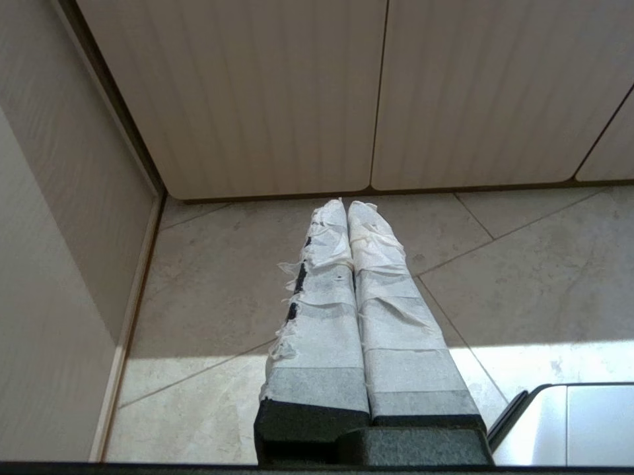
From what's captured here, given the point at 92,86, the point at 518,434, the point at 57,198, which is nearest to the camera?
the point at 518,434

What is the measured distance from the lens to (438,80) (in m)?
0.70

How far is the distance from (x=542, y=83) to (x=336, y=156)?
1.205 ft

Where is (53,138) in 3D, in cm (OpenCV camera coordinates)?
(-36.4, -13.6, 58.2)

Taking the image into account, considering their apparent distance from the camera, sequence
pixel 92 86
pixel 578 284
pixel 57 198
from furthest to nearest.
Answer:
pixel 578 284
pixel 92 86
pixel 57 198

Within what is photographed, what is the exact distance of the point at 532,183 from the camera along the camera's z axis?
3.008 ft

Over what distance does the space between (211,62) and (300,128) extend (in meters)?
0.19

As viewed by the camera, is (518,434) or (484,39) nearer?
(518,434)

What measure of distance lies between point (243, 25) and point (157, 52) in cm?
13.8

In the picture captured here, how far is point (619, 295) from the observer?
0.81 metres

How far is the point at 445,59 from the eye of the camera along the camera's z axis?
666 millimetres

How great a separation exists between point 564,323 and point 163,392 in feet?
2.38

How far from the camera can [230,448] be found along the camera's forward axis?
672mm

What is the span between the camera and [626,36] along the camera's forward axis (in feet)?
2.12

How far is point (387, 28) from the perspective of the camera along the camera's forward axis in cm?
62.2

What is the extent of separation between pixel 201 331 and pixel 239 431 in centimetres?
19.5

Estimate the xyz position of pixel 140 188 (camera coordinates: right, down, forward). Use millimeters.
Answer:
(-362, -101, 874)

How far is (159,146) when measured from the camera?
0.79m

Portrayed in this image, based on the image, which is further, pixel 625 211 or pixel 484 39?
pixel 625 211

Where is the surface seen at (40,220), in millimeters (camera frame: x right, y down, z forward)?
(-359, -22, 546)

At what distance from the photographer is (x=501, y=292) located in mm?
824

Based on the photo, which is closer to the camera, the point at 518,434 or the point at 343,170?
the point at 518,434

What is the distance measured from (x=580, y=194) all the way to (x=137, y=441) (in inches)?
39.64
